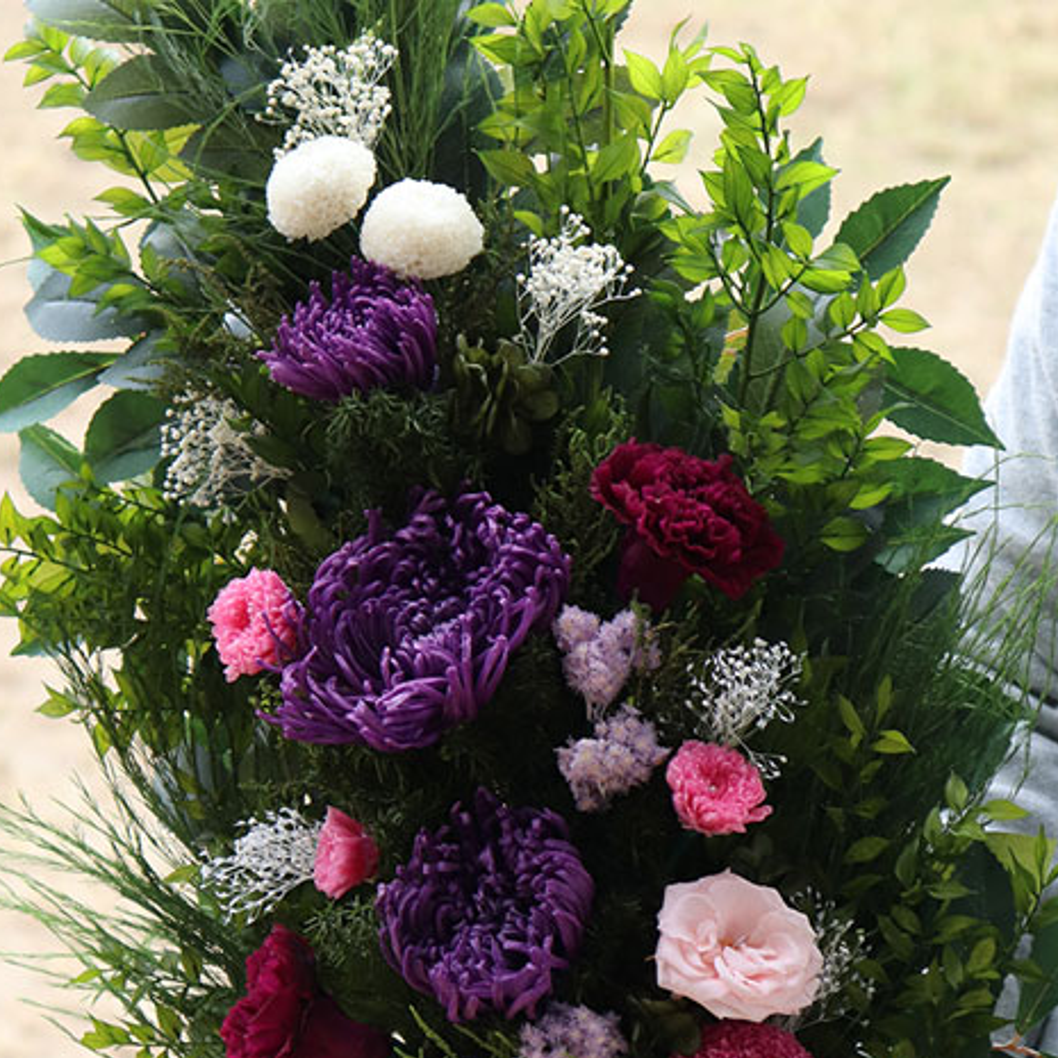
| depth to the dark red carnation @ <683, 522> | 830 millimetres |
| the purple chrysanthemum @ <419, 624> long side | 91 millimetres |
| the dark red carnation @ <683, 522> width across | 55 millimetres |
